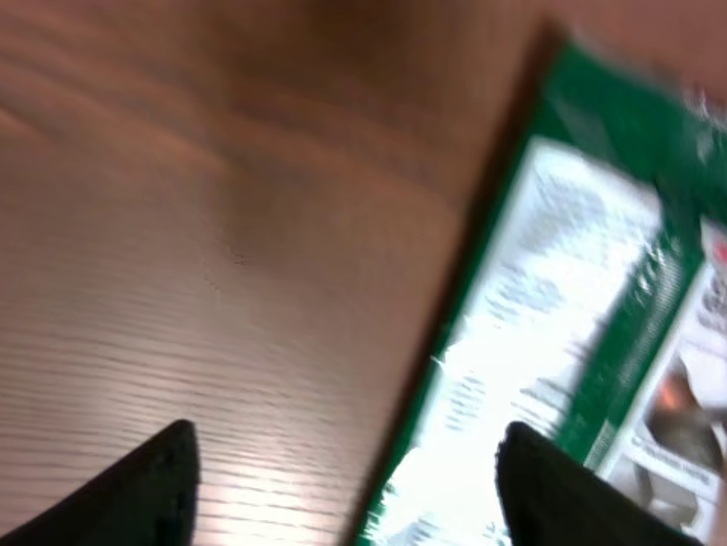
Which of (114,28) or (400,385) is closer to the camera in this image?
(114,28)

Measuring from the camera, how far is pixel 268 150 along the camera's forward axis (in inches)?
7.49

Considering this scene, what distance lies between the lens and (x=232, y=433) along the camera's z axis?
0.667 ft

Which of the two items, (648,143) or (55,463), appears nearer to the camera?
(55,463)

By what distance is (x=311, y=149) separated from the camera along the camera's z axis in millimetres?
194

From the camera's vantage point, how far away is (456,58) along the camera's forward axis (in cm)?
20.1

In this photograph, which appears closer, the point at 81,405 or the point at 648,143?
the point at 81,405

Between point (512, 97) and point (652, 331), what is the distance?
129mm

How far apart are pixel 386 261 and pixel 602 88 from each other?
0.12m

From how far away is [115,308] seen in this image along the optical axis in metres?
0.19

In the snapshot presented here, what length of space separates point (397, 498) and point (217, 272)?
0.13 meters

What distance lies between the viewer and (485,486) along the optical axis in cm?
23.3

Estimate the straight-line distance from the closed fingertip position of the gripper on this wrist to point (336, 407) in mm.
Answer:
119

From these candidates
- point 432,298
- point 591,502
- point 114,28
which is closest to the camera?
point 591,502

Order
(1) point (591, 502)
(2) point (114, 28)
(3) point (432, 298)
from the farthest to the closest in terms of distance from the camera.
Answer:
(3) point (432, 298), (2) point (114, 28), (1) point (591, 502)

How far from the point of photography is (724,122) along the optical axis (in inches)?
9.06

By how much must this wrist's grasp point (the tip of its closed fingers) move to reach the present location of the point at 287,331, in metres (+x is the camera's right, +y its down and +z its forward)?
(-0.027, -0.010, 0.107)

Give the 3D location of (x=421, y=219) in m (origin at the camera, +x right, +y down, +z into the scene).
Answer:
(0.024, -0.022, 0.207)

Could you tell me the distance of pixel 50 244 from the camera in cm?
17.8

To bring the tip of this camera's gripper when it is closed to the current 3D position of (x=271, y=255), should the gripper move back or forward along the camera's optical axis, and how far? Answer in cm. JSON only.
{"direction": "forward", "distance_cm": 10.1}

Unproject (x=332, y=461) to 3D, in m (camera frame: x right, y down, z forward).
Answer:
(-0.014, 0.083, 0.215)

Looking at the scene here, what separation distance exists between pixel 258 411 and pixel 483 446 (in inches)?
4.14

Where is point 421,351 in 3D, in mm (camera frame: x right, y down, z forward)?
(25, 34, 216)

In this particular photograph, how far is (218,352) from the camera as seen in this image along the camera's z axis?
19.7cm

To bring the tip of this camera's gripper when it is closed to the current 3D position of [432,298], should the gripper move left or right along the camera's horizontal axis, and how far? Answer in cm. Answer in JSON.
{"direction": "right", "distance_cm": 3.4}

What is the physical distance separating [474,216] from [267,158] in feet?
0.29

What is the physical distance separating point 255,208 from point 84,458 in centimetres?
12.2
